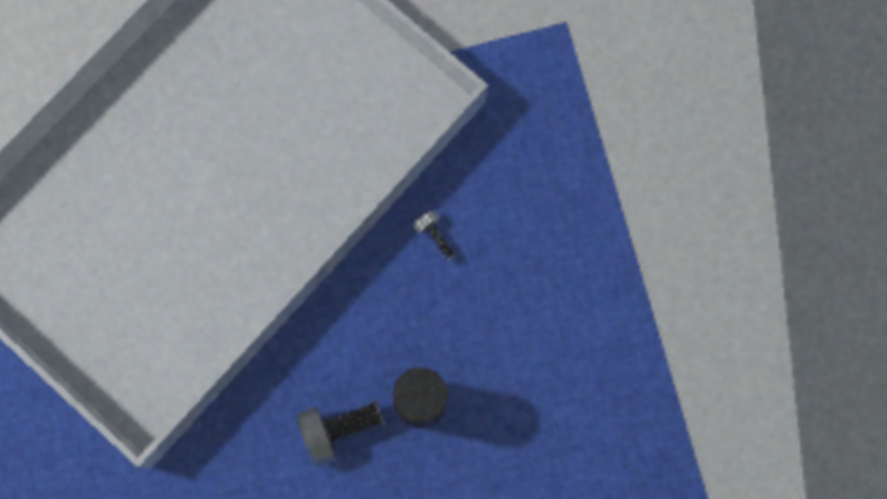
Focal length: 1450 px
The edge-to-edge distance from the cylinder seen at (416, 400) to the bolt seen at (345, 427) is 8 mm.
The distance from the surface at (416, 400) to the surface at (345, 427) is 60 mm.
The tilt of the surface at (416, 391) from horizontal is 0 deg.
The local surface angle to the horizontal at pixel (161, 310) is 0 deg.
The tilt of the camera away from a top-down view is 10 deg.
